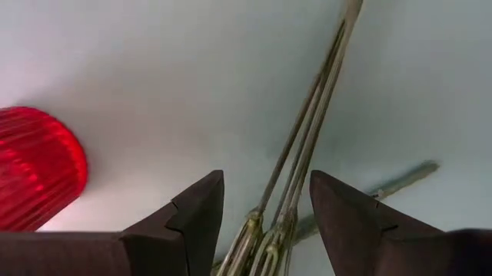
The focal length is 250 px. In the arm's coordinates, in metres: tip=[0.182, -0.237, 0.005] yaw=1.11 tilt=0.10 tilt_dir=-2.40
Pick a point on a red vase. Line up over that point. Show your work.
Red vase: at (34, 169)
Going straight down, the gripper lands at: (271, 162)
Error right in the picture: about -0.106 m
Error up in the picture: about 0.006 m (measured parallel to the ground, though from here the point appears below the landing spot)
Picture right, in the arm's axes = (cos(yaw), sin(yaw)) = (cos(1.11), sin(1.11)) = (0.445, 0.896)
Picture up, in the arm's axes = (-sin(yaw), cos(yaw)) = (-0.896, 0.445)
Move = error right * picture right + error up * picture up = -0.106 * (0.445, 0.896) + 0.006 * (-0.896, 0.445) = (-0.053, -0.092) m
Goal = tip + move = (0.182, -0.237) + (-0.053, -0.092) = (0.129, -0.329) m
Length of the move = sqrt((-0.053)^2 + (-0.092)^2) = 0.106 m
Lined up before moving (within 0.02 m)? 0.106 >= 0.02, so no
